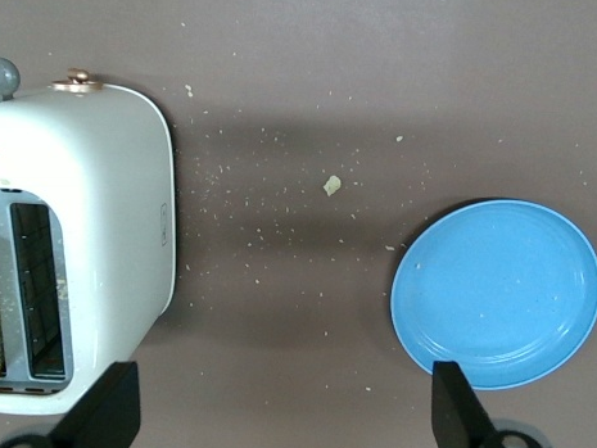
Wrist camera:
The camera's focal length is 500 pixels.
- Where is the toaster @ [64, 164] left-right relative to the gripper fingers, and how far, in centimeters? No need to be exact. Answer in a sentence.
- To line the gripper up with the toaster @ [64, 164], it needs to move 15cm to the left.
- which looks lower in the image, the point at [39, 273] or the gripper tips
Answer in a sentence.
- The gripper tips are lower in the image.
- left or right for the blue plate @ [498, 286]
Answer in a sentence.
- The blue plate @ [498, 286] lies to the gripper's right.
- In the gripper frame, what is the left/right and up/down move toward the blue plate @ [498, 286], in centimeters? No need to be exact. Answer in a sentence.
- To center the blue plate @ [498, 286] on the tool axis, the gripper moves 19cm to the right and 7cm down.
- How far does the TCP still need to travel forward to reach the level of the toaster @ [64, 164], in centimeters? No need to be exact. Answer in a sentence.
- Only counting the approach direction, the toaster @ [64, 164] is forward of the fingertip plane by 15cm.
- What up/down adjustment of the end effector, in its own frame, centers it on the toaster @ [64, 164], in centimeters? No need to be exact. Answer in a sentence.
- The vertical component of the toaster @ [64, 164]'s offset from the gripper axis, in the wrist image, is 6cm up.
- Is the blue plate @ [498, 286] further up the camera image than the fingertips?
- Yes.
